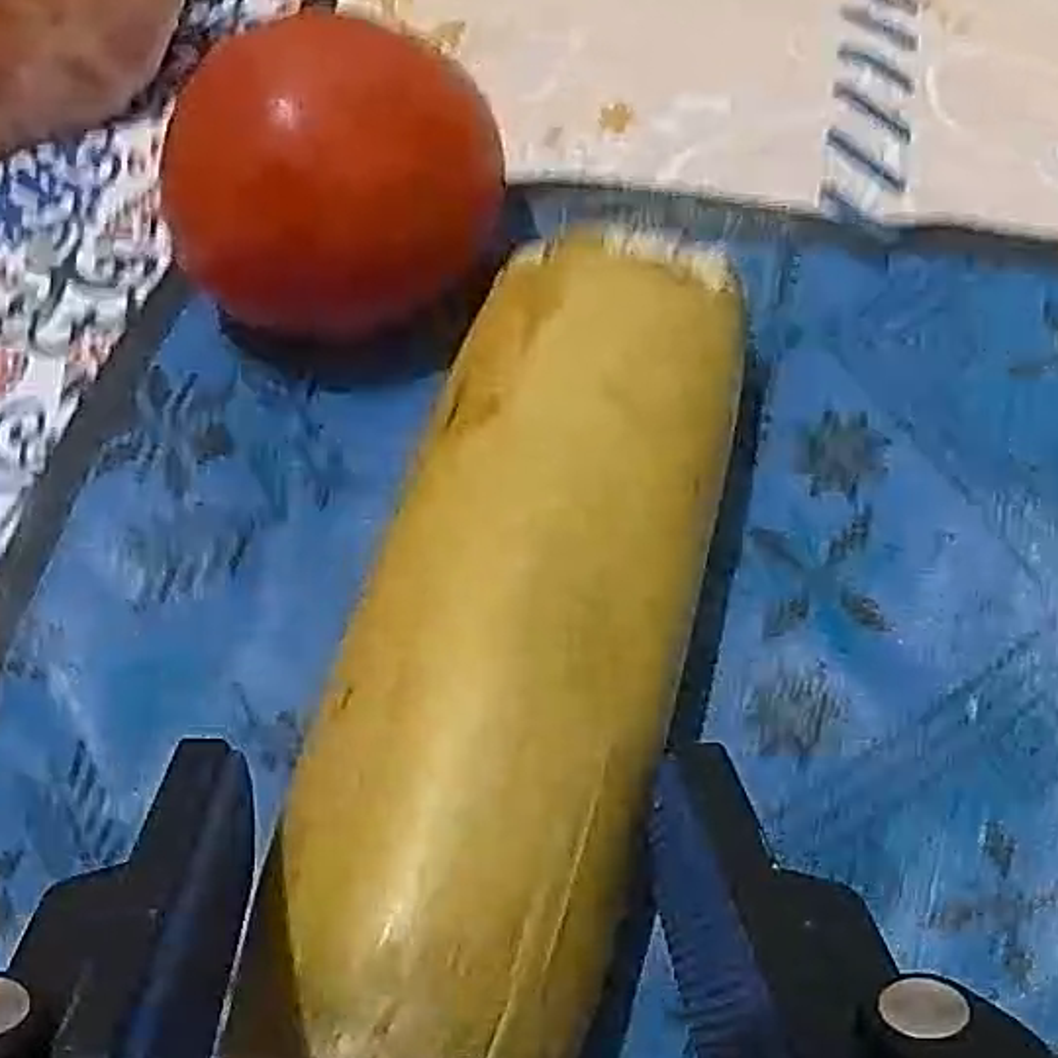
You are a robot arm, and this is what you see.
1. Can I get the width of the red tomato? (in millimetres) Format: JSON
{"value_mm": 48}
